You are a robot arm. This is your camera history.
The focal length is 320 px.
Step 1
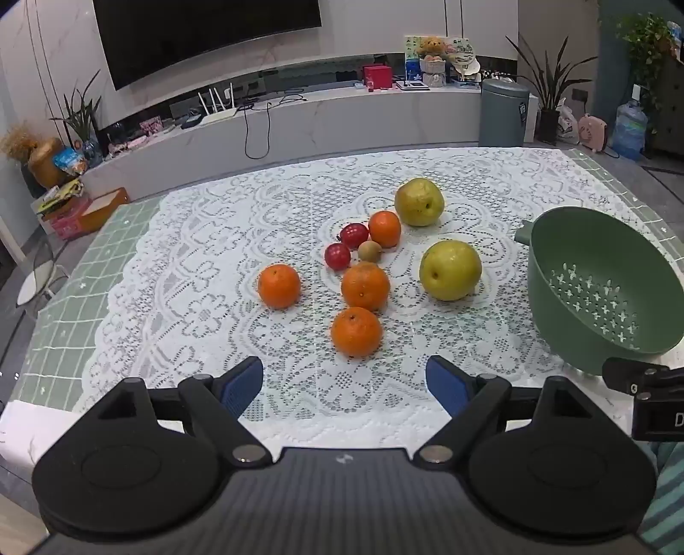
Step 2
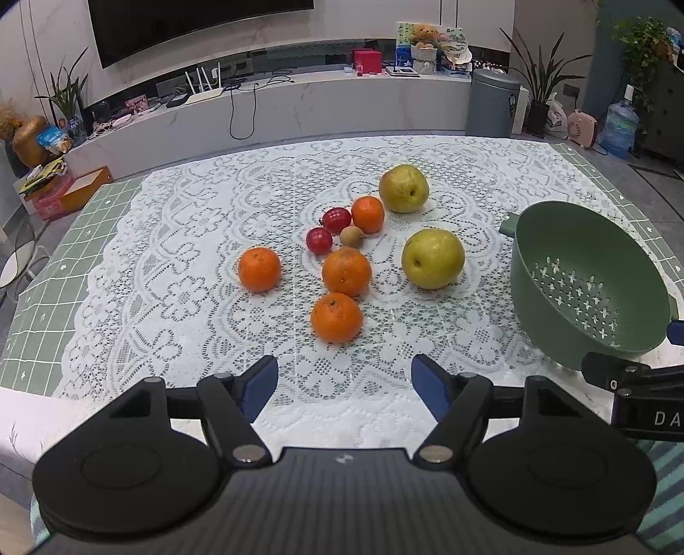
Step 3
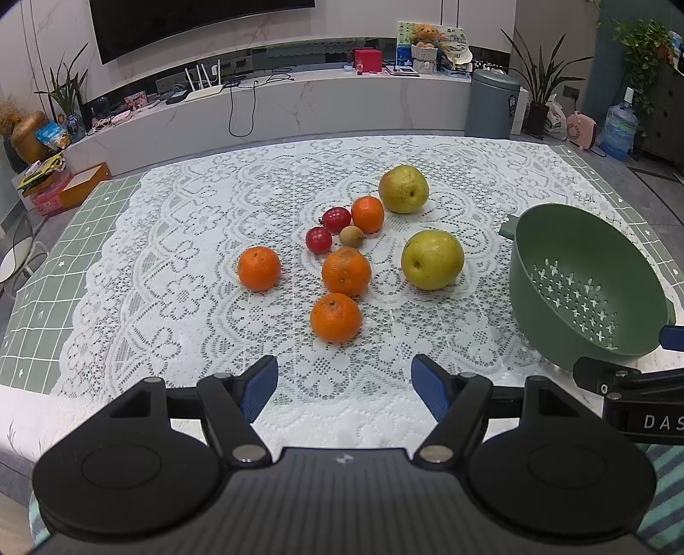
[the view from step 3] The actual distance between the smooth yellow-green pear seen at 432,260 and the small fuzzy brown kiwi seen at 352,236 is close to 10.6 centimeters.
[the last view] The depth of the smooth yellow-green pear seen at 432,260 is 28.9 centimeters.
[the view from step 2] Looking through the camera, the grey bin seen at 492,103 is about 124.4 centimeters away.
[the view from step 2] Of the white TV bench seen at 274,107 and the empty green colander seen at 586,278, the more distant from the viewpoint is the white TV bench.
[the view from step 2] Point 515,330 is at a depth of 28.7 centimeters.
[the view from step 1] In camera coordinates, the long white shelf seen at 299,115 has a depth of 142.5 centimeters.
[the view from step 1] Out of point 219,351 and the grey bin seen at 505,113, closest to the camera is point 219,351.
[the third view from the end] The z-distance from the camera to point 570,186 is 46.5 centimeters.
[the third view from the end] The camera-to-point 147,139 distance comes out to 147.5 centimeters.
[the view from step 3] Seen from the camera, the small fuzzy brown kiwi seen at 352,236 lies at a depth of 35.9 centimeters.
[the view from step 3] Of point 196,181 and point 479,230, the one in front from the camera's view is point 479,230.
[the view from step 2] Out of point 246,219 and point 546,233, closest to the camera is point 546,233.
